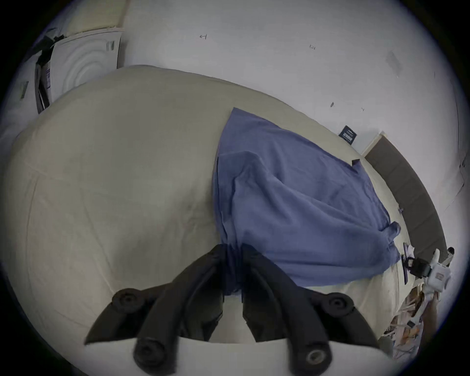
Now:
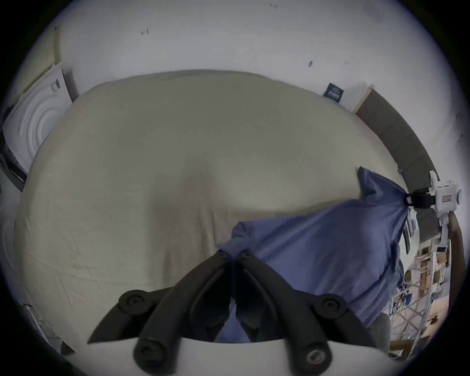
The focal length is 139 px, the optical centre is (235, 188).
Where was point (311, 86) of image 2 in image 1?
[329, 125]
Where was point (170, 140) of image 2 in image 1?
[216, 113]
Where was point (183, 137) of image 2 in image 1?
[227, 115]
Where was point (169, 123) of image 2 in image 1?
[215, 103]
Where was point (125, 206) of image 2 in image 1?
[160, 136]
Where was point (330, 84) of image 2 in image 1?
[346, 127]
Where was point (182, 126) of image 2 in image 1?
[226, 109]
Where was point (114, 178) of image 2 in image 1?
[155, 117]
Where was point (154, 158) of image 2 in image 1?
[199, 117]
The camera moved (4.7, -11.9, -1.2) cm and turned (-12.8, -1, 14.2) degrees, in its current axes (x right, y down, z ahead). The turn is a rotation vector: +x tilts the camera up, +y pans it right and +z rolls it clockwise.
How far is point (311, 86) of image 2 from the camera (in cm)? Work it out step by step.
Match in image 1: (329, 125)
Lens distortion: too large to triangulate
Depth: about 70.0 cm
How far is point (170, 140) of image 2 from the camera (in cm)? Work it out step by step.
Match in image 1: (216, 113)
Lens distortion: too large to triangulate
Depth: about 26.1 cm
